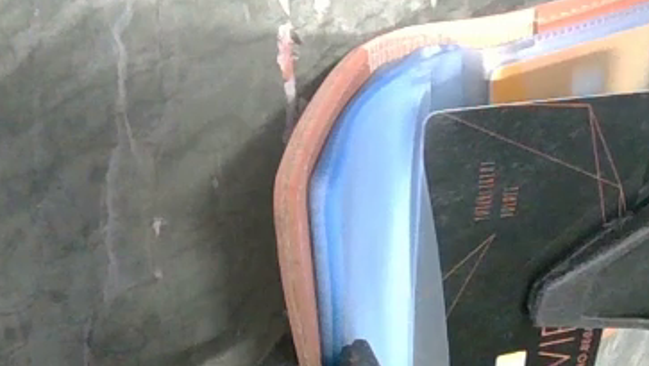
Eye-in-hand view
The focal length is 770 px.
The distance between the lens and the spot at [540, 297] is 17.9 cm.
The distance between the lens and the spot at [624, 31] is 18.5 cm.
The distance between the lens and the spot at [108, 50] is 12.6 cm.
